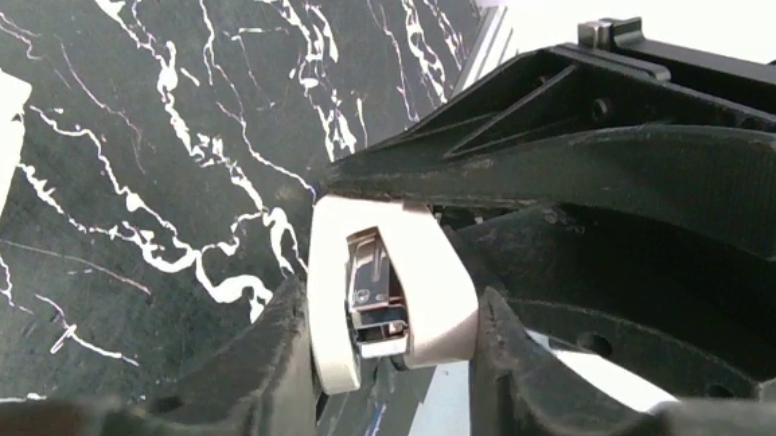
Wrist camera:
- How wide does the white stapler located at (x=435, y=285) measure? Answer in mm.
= 37
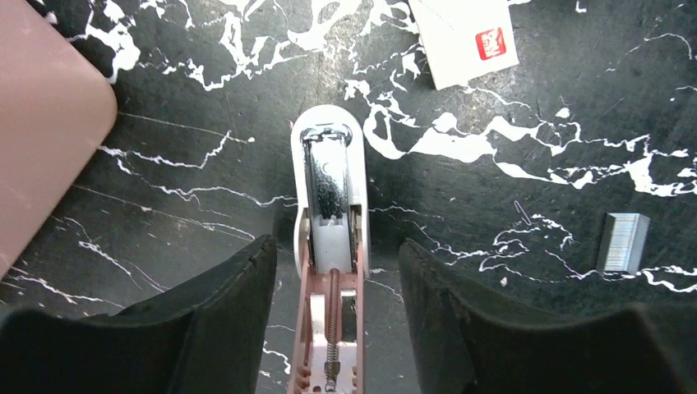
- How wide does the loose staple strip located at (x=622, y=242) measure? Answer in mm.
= 17
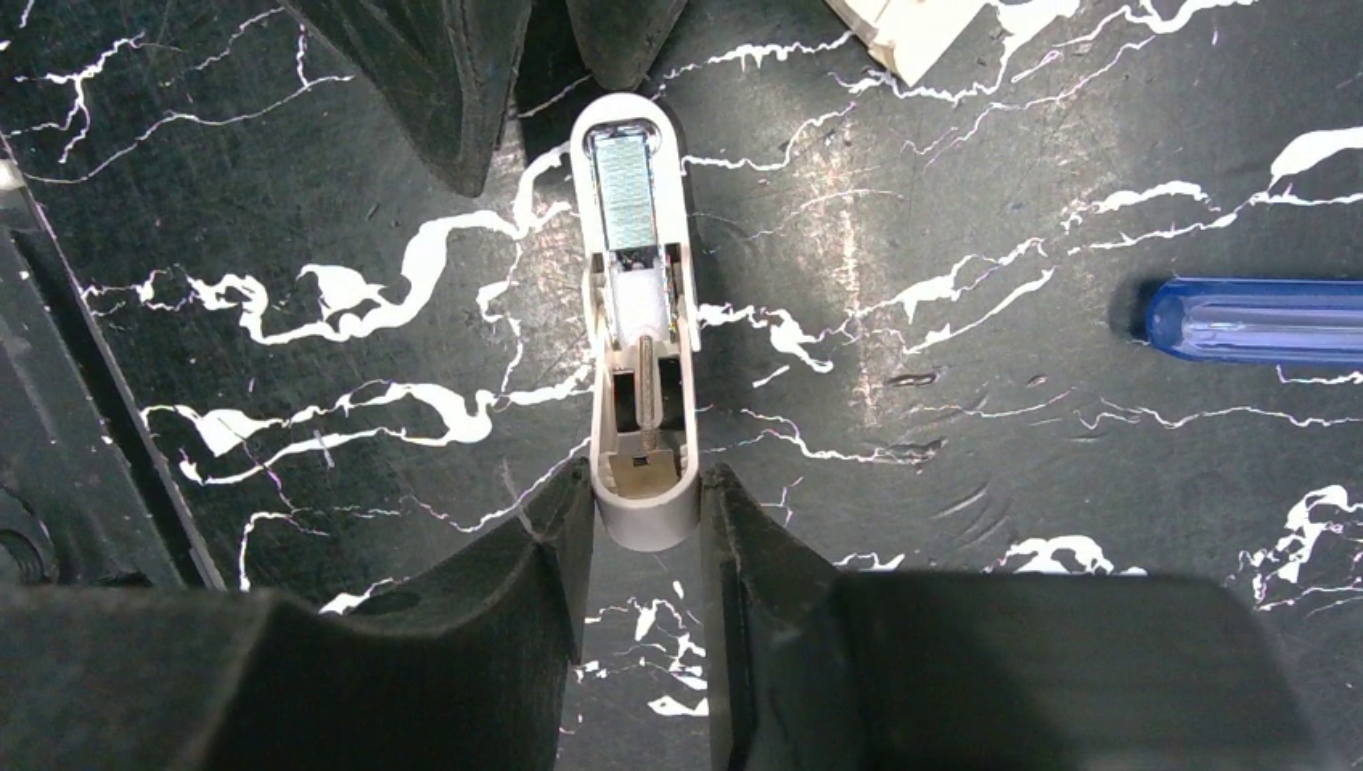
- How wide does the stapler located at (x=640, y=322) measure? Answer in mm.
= 27
